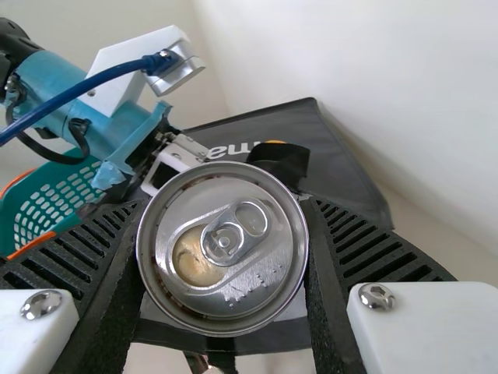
If this photo were printed on thin paper and viewed from the back against a light, which side would the green basket at (40, 204) be on, right or left? Answer: right
To reach the green basket at (40, 204) from the image centre, should the gripper move towards or away from the image's left edge? Answer: towards
